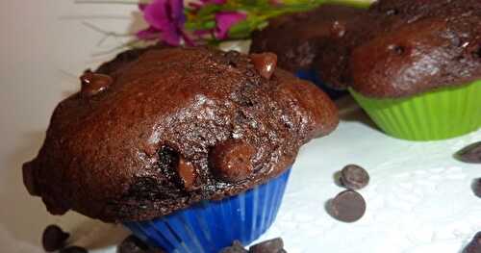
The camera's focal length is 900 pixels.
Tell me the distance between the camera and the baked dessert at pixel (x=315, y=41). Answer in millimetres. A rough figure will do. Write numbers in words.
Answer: three hundred forty-one millimetres
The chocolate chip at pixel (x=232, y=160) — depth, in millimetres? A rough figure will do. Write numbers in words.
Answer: two hundred fifty-seven millimetres
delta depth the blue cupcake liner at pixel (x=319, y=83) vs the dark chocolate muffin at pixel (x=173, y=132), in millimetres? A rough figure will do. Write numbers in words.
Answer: ninety-two millimetres
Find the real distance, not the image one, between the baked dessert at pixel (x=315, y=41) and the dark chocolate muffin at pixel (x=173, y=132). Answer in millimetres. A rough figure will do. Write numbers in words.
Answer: ninety-seven millimetres
